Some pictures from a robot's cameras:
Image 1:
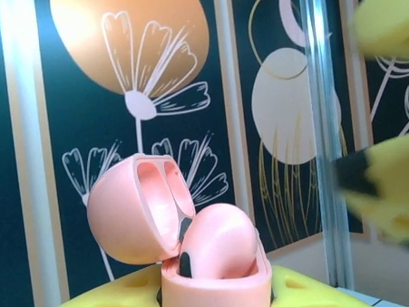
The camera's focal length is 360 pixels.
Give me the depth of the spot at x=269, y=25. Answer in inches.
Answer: 29.1
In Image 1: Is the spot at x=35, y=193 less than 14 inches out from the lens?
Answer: No.
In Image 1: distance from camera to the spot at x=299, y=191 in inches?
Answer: 30.3
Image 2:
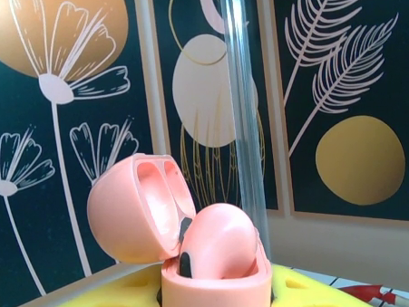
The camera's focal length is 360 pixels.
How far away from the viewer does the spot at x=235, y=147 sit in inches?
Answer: 34.0
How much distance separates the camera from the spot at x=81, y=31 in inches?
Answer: 22.6
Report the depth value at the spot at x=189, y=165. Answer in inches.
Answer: 29.3
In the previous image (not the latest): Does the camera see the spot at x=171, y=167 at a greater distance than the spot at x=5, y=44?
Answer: No.
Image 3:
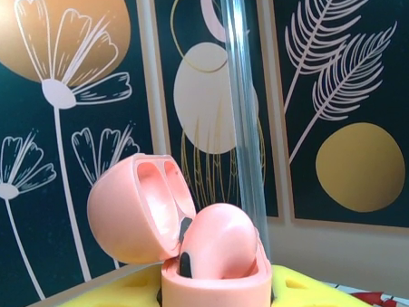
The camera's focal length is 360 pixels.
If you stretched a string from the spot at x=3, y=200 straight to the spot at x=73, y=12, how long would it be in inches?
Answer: 12.1
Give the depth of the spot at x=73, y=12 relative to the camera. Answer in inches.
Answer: 22.5
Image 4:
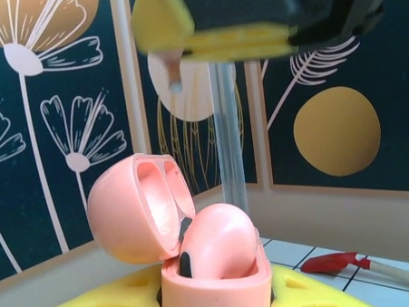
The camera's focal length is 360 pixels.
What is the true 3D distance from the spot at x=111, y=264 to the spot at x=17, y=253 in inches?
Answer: 6.5
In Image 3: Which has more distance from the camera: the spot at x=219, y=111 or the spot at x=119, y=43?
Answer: spot at x=219, y=111
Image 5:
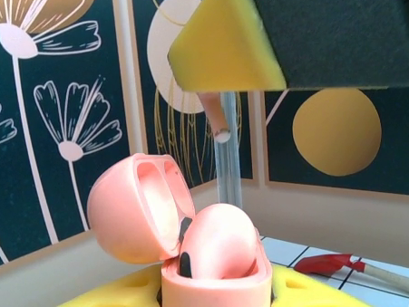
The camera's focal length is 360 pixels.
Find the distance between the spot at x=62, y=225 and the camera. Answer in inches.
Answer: 21.8
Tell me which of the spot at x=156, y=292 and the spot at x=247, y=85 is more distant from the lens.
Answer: spot at x=247, y=85
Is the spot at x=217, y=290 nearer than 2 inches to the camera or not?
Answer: No.
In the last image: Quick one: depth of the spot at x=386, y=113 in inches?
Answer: 25.3
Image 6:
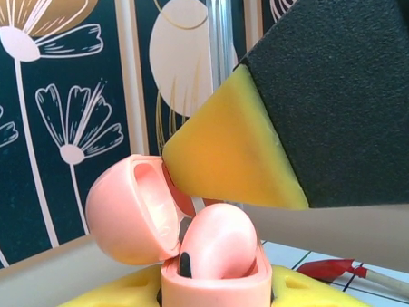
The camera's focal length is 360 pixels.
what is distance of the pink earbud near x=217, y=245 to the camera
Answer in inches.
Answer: 2.7
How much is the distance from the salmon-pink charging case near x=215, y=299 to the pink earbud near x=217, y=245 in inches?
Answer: 0.4
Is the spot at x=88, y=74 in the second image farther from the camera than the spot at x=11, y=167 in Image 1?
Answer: Yes.
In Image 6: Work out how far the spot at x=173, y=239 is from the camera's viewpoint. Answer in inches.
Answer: 2.9
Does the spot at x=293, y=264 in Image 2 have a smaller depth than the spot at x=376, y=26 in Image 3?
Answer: No.
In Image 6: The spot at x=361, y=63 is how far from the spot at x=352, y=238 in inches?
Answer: 28.4
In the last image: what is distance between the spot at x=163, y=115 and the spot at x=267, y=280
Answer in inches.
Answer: 25.8
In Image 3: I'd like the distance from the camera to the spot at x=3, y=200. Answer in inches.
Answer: 19.1
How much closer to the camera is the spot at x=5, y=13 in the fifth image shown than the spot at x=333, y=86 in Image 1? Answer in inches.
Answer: 12.5
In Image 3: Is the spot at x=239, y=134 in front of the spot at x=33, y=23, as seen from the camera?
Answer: No.
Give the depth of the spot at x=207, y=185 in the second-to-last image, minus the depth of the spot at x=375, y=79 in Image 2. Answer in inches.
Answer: 6.7
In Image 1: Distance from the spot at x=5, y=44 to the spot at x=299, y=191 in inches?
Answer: 23.5
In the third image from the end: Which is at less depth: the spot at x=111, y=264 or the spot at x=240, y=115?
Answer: spot at x=111, y=264
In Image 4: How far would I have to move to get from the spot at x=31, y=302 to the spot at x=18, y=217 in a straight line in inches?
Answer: 5.0
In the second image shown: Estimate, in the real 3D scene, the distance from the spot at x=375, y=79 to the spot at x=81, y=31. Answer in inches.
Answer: 20.9
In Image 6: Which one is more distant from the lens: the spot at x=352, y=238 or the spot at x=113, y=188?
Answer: spot at x=352, y=238
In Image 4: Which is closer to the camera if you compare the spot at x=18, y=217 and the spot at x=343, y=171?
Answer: spot at x=18, y=217
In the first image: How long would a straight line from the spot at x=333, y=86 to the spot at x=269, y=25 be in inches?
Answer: 7.8
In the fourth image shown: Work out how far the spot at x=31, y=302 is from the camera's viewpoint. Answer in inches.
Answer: 20.5
